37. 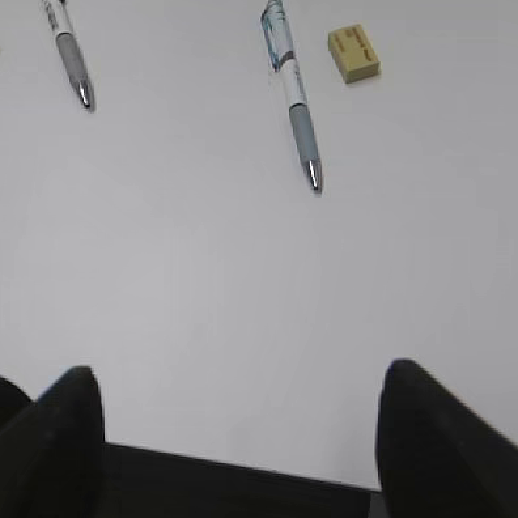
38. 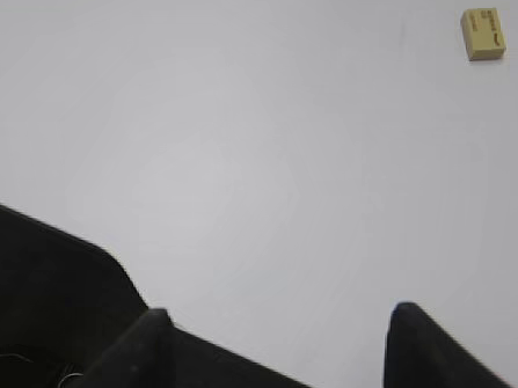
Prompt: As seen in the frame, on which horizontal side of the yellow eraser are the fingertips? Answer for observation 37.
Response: left

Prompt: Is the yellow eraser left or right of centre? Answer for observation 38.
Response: right

